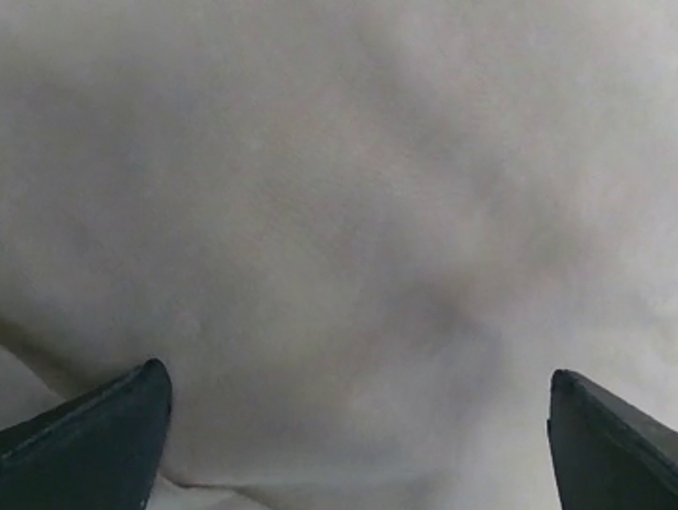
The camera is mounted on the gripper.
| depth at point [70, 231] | 13.7 cm. |
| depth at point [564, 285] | 18.1 cm. |
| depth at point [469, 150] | 16.0 cm. |
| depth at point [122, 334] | 14.7 cm. |
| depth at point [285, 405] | 16.4 cm. |
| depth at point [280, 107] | 14.3 cm. |
